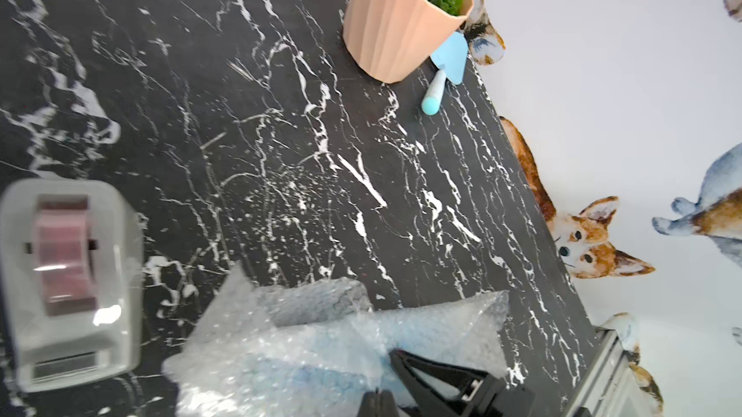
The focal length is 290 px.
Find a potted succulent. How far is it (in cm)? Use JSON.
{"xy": [397, 25], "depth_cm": 31.9}
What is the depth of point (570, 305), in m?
0.521
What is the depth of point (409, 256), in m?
0.357
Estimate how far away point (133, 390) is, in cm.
20.2
